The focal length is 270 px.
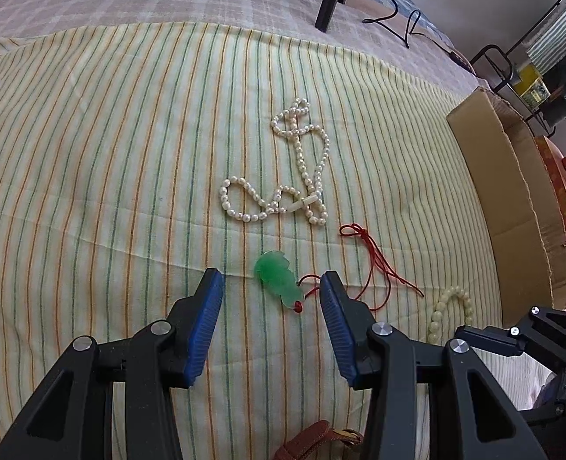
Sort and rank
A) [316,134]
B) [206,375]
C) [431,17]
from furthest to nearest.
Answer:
[431,17] → [316,134] → [206,375]

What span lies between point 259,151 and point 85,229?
4.10 inches

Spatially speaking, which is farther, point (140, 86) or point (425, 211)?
point (425, 211)

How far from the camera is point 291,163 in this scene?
0.516 feet

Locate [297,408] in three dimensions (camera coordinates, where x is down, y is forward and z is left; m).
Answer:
(0.091, 0.116, -0.009)

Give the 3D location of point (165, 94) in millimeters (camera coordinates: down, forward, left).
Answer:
(-83, 140, 72)

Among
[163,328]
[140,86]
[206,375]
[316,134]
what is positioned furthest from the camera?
[316,134]

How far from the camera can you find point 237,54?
0.17 m

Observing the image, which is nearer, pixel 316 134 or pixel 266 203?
pixel 266 203

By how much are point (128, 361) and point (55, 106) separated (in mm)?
155

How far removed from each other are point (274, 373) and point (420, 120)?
0.25m

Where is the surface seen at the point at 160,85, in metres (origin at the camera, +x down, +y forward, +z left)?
(-0.090, 0.140, 0.077)

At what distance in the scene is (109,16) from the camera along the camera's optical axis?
0.469 feet

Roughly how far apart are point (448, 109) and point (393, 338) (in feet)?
1.05

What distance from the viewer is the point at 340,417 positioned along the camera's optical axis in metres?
0.12

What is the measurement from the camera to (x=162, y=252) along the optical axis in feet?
0.38

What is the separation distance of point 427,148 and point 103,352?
0.27 metres

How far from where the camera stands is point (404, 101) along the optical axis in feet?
0.76

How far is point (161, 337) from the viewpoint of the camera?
0.238 feet

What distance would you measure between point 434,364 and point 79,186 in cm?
16.6

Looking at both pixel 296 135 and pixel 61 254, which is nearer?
pixel 61 254

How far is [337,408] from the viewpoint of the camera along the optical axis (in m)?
0.12

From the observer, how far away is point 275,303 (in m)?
0.13
